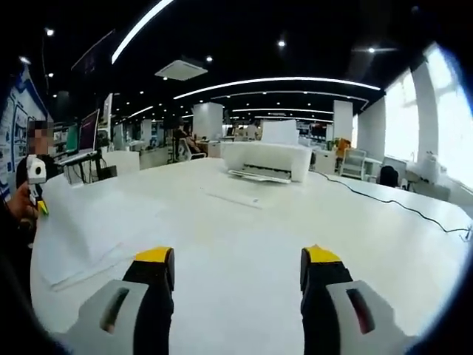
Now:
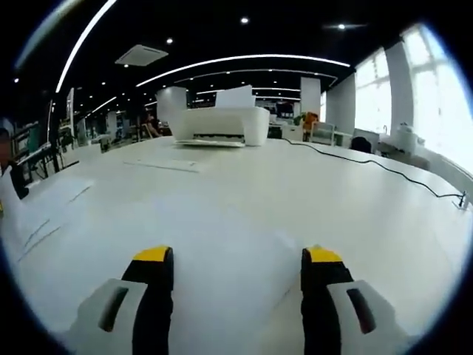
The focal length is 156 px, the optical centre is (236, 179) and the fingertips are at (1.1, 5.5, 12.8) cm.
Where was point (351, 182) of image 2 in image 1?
[376, 221]
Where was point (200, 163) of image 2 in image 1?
[260, 199]
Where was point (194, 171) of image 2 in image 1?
[258, 207]
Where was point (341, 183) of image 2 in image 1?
[367, 224]
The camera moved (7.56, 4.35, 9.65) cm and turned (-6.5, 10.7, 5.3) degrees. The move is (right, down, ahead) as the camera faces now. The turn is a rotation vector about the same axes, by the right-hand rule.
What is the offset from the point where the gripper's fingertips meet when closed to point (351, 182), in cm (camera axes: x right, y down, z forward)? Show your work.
Same point in image 1: (376, 221)
Lens distortion: too large to triangulate
Estimated depth ≈ 25.2 cm
Right of the camera ≈ 23.1 cm
Down from the camera ≈ 0.5 cm
Offset = (right, down, depth) - fingertips = (23.1, 0.5, 25.2) - (1.1, 5.5, 12.8) = (22.0, -5.0, 12.4) cm
Between the fingers? no
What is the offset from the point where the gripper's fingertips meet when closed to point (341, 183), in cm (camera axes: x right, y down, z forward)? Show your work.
Same point in image 1: (367, 224)
Lens distortion: too large to triangulate
Estimated depth ≈ 24.8 cm
Right of the camera ≈ 20.0 cm
Down from the camera ≈ 0.7 cm
Offset = (right, down, depth) - fingertips = (20.0, 0.7, 24.8) - (1.1, 5.5, 12.8) = (18.9, -4.8, 12.0) cm
Between the fingers? no
